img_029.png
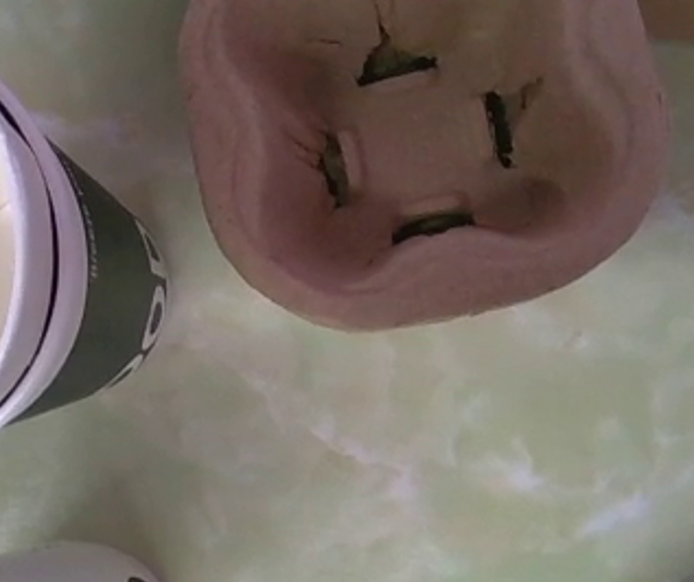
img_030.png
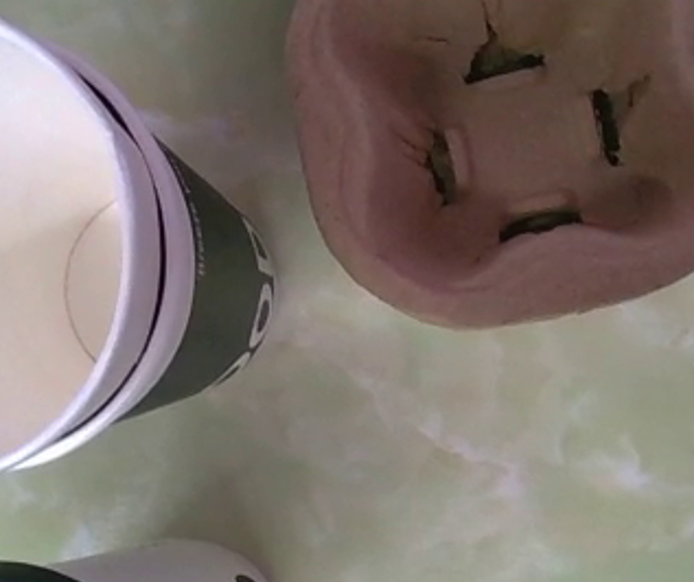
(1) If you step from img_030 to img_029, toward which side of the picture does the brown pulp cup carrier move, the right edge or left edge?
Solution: left edge
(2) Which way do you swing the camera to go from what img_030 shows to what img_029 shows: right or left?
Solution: right
